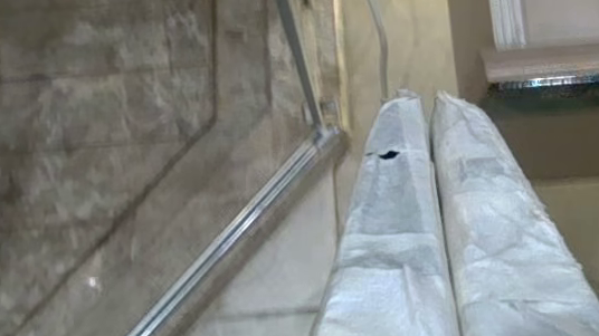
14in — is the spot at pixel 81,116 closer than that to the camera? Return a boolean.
False
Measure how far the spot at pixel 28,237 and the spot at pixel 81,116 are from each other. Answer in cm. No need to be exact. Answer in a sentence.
As the crow flies, the spot at pixel 28,237 to the spot at pixel 81,116 is 13cm.
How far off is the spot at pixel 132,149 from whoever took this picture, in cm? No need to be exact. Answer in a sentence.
The estimated depth of the spot at pixel 132,149 from the camera is 72cm.
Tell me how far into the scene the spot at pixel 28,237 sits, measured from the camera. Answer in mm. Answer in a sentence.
From where the picture was taken, the spot at pixel 28,237 is about 709mm away.
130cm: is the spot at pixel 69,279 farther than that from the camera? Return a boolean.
False
